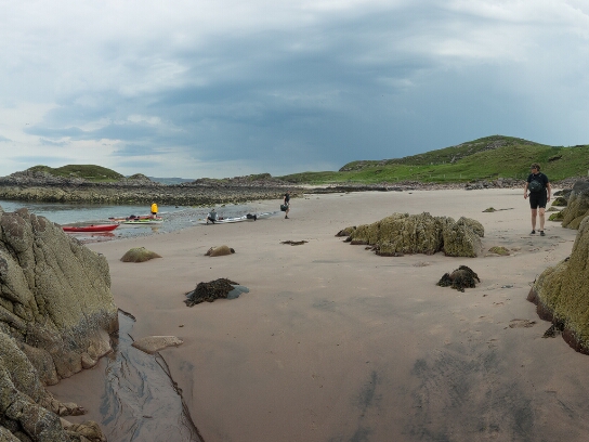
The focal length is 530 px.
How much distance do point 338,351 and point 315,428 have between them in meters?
1.46

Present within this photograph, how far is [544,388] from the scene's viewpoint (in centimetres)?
467

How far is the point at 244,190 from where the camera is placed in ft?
259

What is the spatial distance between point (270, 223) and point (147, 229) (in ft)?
20.6

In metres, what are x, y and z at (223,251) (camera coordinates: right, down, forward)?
(-1.79, 0.78, 13.41)

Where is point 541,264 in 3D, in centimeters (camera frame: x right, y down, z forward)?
(442, 78, 946)

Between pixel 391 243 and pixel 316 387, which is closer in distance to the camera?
pixel 316 387

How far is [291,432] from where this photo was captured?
15.1 feet

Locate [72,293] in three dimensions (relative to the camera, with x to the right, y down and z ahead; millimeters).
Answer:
(-2596, 841, 6219)

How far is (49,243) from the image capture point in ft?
20.8

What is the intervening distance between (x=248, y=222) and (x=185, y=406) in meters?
20.9

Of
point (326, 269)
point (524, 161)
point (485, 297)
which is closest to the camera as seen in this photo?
point (485, 297)

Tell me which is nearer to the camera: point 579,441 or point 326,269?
point 579,441

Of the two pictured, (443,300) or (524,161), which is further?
(524,161)

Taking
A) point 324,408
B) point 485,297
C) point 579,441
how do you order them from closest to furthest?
point 579,441, point 324,408, point 485,297

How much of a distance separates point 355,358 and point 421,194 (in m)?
38.9

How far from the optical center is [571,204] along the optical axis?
1628 centimetres

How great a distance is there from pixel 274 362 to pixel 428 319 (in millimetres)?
2073

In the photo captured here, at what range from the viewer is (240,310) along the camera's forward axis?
771 cm

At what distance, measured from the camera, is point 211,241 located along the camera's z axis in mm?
18695

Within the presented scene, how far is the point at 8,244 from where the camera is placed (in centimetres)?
583

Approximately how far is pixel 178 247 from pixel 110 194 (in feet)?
170

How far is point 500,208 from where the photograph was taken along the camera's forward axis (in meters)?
25.3
